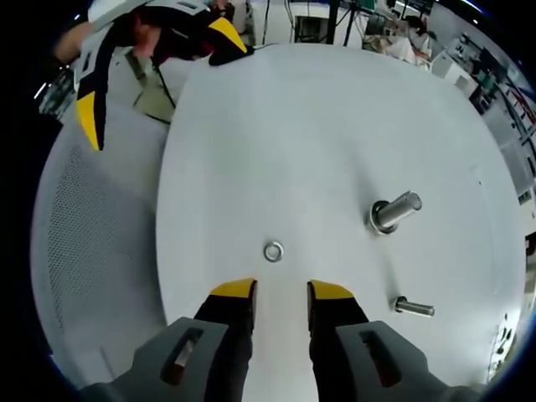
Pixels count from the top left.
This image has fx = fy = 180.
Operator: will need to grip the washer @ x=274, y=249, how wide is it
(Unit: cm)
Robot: About 1.9 cm.
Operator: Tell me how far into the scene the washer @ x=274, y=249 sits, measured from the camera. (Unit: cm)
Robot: About 15.9 cm.
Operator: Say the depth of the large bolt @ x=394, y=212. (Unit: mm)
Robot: About 122 mm.
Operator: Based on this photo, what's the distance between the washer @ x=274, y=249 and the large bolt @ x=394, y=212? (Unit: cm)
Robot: About 11.0 cm.
